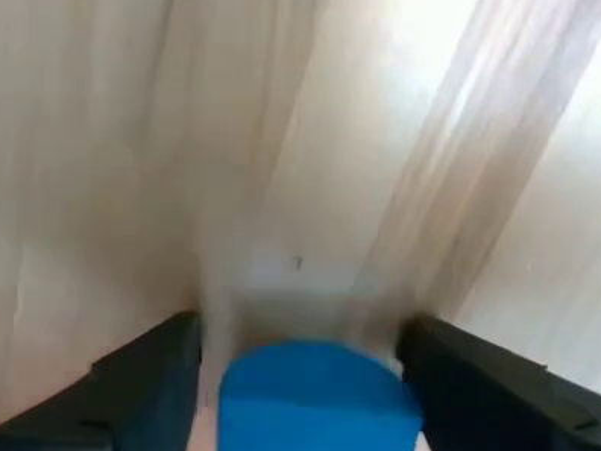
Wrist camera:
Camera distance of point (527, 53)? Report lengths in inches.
Point (527, 53) lies at roughly 3.4 in from the camera.
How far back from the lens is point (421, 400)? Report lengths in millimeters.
The estimated depth of point (421, 400) from the camera is 97 mm.
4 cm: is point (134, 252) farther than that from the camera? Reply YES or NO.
YES
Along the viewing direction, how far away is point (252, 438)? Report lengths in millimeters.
Point (252, 438) appears at a camera distance of 87 mm.
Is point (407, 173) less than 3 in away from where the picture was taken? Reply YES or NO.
NO
